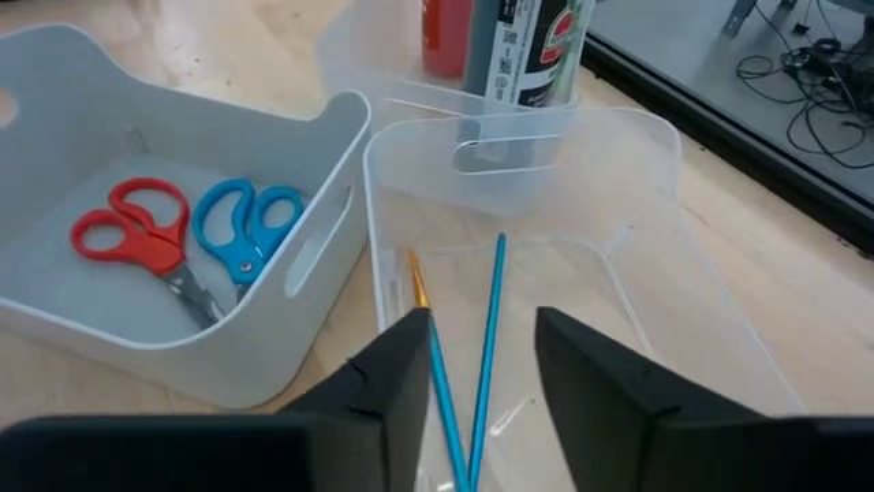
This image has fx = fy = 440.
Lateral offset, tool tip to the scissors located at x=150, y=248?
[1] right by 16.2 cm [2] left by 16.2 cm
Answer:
[2]
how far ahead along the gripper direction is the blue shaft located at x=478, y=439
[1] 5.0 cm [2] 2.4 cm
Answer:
[1]
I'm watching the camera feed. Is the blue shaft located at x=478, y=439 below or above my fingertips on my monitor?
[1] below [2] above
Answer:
[1]
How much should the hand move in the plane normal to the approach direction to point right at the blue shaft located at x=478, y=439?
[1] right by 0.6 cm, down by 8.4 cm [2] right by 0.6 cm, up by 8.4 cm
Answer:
[1]
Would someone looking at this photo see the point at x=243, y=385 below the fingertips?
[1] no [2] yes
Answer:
[2]
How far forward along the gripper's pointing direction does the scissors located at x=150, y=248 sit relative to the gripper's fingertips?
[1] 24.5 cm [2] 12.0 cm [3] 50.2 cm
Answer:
[2]
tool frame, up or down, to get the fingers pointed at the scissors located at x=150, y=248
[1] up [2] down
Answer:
[2]
